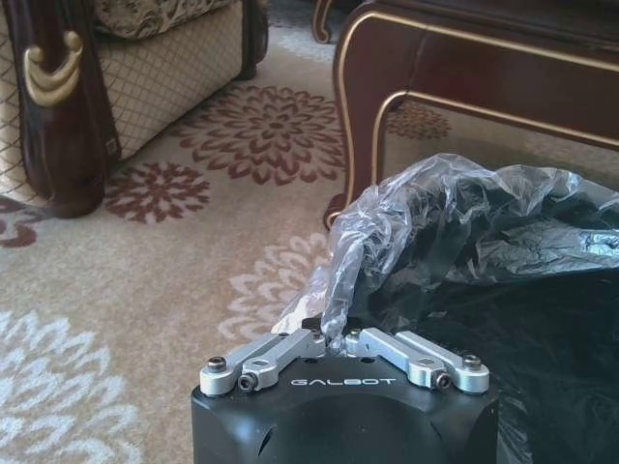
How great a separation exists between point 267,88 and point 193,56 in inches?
14.94

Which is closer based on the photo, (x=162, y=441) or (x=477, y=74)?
(x=162, y=441)

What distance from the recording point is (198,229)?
738 mm

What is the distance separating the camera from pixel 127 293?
0.609m

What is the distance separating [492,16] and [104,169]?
688 mm

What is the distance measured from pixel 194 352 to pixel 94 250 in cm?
27.9

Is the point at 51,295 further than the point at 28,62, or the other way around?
the point at 51,295

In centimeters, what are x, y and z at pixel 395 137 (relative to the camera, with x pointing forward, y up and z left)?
(113.6, 29.7, -25.2)

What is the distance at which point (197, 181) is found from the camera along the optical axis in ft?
2.797

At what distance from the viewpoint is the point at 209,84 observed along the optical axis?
104.8cm

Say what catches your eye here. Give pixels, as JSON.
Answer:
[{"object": "crinkled plastic liner bag", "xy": [456, 232]}]

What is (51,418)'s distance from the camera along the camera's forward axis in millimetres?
463

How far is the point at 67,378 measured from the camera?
1.636 feet

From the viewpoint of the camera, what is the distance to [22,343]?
52.6cm

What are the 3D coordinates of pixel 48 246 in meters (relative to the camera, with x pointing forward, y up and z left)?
(0.657, -0.017, 0.455)

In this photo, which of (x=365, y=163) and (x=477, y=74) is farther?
(x=365, y=163)

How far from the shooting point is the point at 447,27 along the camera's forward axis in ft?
1.641

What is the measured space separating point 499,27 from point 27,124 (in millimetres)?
670
